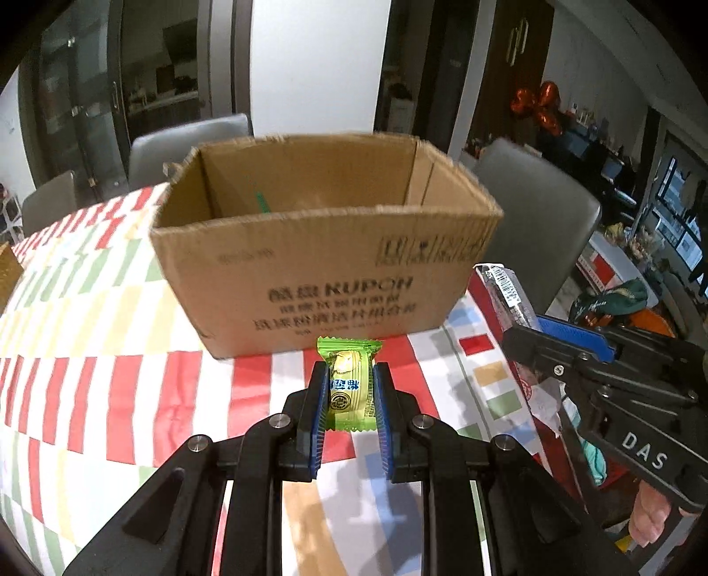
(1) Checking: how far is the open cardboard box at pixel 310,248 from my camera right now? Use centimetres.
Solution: 15.0 centimetres.
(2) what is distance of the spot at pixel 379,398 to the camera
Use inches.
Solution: 3.7 inches.
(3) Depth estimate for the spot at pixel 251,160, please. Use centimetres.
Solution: 22.5 centimetres.
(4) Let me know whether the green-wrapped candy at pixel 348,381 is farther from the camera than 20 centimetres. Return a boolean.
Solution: False
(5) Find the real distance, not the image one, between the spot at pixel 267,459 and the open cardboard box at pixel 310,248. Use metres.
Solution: 0.114 metres.
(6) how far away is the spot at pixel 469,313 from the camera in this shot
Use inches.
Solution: 11.6 inches.
